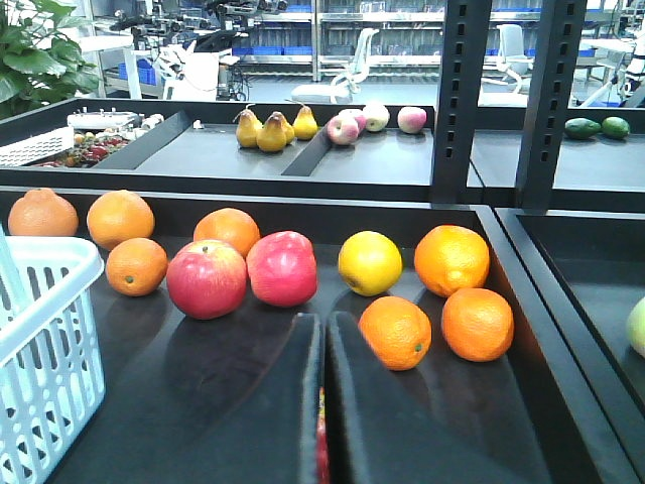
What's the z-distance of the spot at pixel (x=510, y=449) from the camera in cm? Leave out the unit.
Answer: 43.3
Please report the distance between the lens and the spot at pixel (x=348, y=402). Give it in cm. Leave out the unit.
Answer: 8.0
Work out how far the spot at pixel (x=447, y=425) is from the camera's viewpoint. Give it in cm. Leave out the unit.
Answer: 45.6
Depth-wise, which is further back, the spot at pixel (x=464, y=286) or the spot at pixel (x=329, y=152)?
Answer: spot at pixel (x=329, y=152)
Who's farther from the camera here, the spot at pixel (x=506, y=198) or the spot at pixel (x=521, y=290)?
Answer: spot at pixel (x=506, y=198)
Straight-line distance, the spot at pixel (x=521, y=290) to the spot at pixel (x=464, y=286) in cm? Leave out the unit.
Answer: 7.8
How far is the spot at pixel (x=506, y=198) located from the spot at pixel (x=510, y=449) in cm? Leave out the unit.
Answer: 48.5
